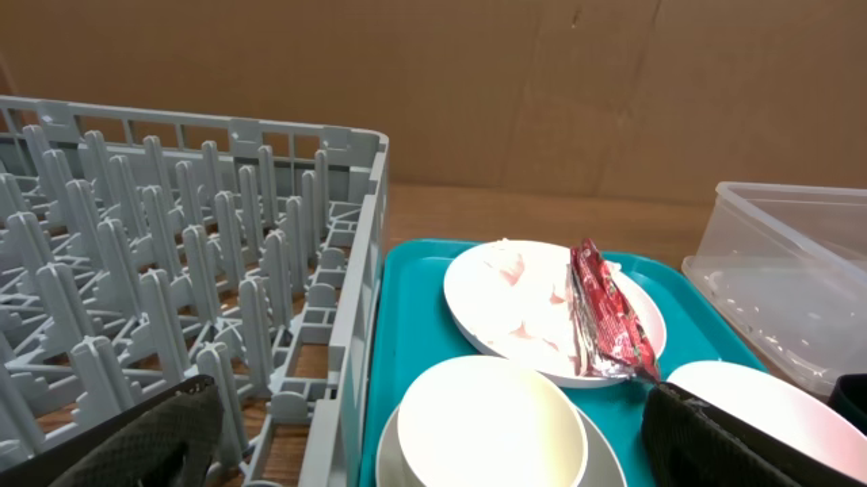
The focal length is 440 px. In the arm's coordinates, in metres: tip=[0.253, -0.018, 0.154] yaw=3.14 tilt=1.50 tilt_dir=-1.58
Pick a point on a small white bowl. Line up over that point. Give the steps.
Small white bowl: pixel (492, 432)
Spot straight below the gripper: below the image
Gap right in the image ≈ 0.035 m
Gap up in the image ≈ 0.053 m
Image right, in the arm's axes = (cos(yaw), sin(yaw)) = (cos(3.14), sin(3.14)) = (-1.000, 0.002)
Image up, in the arm's axes = (-sin(yaw), cos(yaw)) = (-0.002, -1.000)
Move = gap right × image right + gap up × image up = 0.035 × (-1.000, 0.002) + 0.053 × (-0.002, -1.000) = (-0.035, -0.053) m
Goal = tip + move = (0.253, -0.018) + (-0.035, -0.053) = (0.218, -0.071) m
Length of the move = √((-0.035)² + (-0.053)²) = 0.064 m
Lined up to begin with (within 0.02 m)? 0.064 ≥ 0.02, so no
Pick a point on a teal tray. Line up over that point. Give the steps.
Teal tray: pixel (420, 340)
Spot straight below the gripper: below the image
Gap right in the image ≈ 0.010 m
Gap up in the image ≈ 0.196 m
Image right, in the arm's axes = (cos(yaw), sin(yaw)) = (cos(3.14), sin(3.14)) = (-1.000, 0.002)
Image up, in the arm's axes = (-sin(yaw), cos(yaw)) = (-0.002, -1.000)
Move = gap right × image right + gap up × image up = 0.010 × (-1.000, 0.002) + 0.196 × (-0.002, -1.000) = (-0.010, -0.196) m
Goal = tip + move = (0.253, -0.018) + (-0.010, -0.196) = (0.243, -0.214) m
Length of the move = √((-0.010)² + (-0.196)²) = 0.196 m
Lined up to begin with (within 0.02 m)? 0.196 ≥ 0.02, so no
